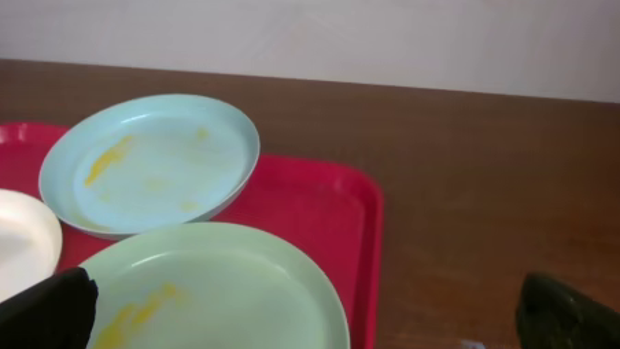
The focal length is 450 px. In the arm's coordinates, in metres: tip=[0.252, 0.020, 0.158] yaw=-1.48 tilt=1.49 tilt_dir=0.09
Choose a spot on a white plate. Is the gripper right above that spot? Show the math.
White plate: at (7, 217)
Where the gripper would land: below the picture
Error right in the picture ~ -0.230 m
Error up in the picture ~ 0.201 m
Picture right, in the arm's axes = (cos(yaw), sin(yaw)) = (cos(-1.48), sin(-1.48)) = (0.091, -0.996)
Picture up, in the arm's axes = (-sin(yaw), cos(yaw)) = (0.996, 0.091)
Move = error right * picture right + error up * picture up = -0.230 * (0.091, -0.996) + 0.201 * (0.996, 0.091) = (0.179, 0.247) m
New position = tip + move = (0.252, 0.020) + (0.179, 0.247) = (0.431, 0.267) m
Distance to move = sqrt(0.179**2 + 0.247**2) = 0.305 m
Lined up (within 0.02 m)? 0.305 >= 0.02, so no
